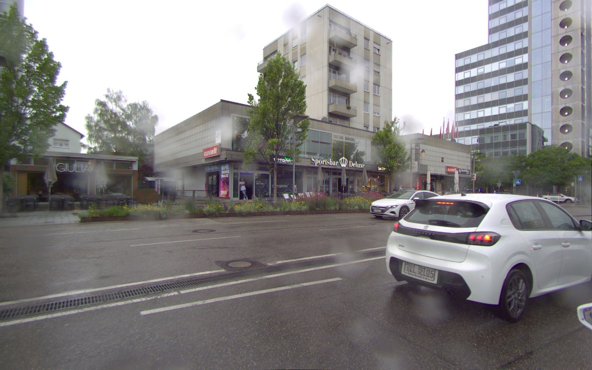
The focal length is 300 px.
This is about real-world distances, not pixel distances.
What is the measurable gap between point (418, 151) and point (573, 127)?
47995 mm

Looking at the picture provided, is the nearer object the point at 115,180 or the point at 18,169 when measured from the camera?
the point at 18,169

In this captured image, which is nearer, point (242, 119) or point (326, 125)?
point (242, 119)

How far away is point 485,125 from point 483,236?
83.3 m

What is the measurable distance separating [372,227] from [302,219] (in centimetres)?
954

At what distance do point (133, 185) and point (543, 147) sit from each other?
71.6 metres

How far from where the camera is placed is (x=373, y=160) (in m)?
32.3

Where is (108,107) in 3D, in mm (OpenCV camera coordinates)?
(-36539, -14777, 58572)

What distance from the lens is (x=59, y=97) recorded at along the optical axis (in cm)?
1471

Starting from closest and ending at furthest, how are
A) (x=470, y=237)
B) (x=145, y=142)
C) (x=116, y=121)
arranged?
(x=470, y=237)
(x=116, y=121)
(x=145, y=142)

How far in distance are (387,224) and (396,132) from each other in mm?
31366

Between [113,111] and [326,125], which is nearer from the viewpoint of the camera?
[326,125]

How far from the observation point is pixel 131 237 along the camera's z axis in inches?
331

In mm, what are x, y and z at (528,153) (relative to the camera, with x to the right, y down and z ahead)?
(46950, -6555, 61897)

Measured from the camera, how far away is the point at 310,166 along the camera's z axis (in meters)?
30.5

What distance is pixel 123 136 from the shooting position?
5891cm

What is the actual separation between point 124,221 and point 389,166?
26.2m

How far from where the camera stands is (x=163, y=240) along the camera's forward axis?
26.3 feet

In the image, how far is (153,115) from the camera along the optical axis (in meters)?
66.6

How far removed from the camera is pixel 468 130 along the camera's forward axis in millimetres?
76259

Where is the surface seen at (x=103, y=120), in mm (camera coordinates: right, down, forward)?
(-36940, -12183, 57536)

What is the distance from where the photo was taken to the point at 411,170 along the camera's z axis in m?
36.9

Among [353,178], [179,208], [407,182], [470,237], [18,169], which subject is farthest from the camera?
[407,182]
